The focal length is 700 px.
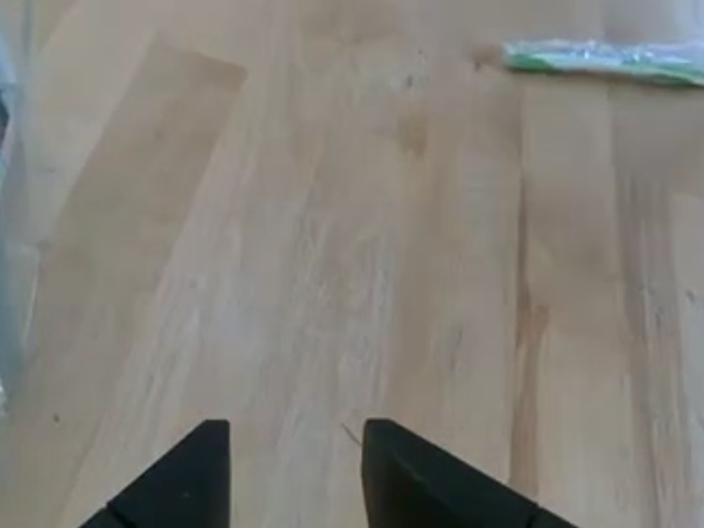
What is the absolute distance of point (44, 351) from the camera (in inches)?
8.87

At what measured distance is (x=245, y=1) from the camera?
379mm

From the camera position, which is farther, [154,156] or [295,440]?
[154,156]

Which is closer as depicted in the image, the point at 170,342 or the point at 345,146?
the point at 170,342

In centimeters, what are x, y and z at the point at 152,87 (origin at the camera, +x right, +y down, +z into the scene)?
(-9.2, -8.1, 31.9)

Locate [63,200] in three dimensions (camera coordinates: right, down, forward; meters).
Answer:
(-0.114, -0.026, 0.266)

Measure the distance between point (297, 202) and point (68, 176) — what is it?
96 millimetres

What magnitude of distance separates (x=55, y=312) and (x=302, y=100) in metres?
0.163

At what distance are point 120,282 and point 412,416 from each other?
0.117 meters

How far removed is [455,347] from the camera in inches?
10.89

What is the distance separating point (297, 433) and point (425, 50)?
23.7 centimetres

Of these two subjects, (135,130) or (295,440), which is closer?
(295,440)

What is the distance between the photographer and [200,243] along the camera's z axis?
27.2cm

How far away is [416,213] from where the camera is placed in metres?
0.315

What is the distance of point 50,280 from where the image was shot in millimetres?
243

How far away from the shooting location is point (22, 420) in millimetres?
209

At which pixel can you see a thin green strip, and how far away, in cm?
(633, 70), 42.5 cm

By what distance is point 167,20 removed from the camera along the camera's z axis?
0.352m
